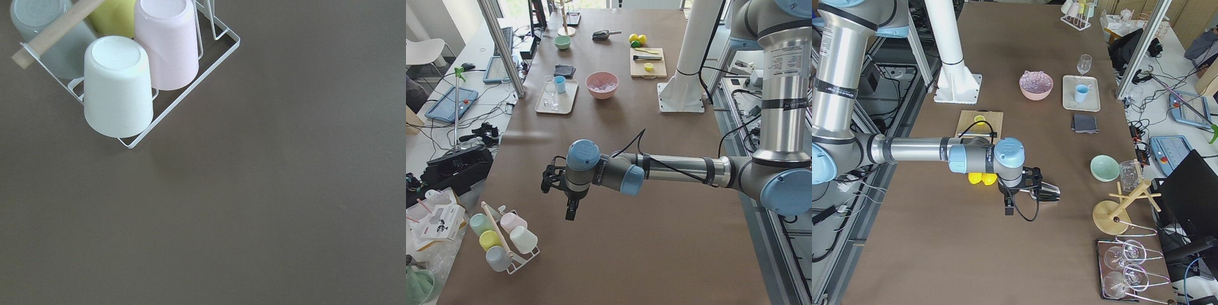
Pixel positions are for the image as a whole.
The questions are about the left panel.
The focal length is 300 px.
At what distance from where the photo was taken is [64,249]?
1.149ft

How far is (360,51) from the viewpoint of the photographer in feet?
1.258

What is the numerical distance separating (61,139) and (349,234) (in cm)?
36.9

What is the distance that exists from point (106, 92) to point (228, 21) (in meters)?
0.220

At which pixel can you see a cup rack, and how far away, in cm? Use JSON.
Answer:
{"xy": [184, 94], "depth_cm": 37.4}

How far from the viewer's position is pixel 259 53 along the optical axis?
385mm

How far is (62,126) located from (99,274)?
0.620 feet

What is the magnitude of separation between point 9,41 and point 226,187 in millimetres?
353

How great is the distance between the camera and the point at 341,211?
34.8cm

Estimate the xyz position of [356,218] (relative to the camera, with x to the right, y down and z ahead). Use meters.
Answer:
(0.180, 0.076, 0.346)

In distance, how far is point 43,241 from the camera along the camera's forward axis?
13.87 inches

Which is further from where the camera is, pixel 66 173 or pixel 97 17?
pixel 66 173

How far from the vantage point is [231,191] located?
0.356 metres

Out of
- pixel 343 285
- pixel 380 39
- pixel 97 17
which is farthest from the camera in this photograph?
pixel 380 39

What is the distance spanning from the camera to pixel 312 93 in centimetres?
37.4

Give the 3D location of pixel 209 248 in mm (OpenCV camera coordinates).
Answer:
(7, 110, 345)

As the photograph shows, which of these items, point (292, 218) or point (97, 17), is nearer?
point (97, 17)

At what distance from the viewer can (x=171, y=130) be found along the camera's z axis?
37.1 cm
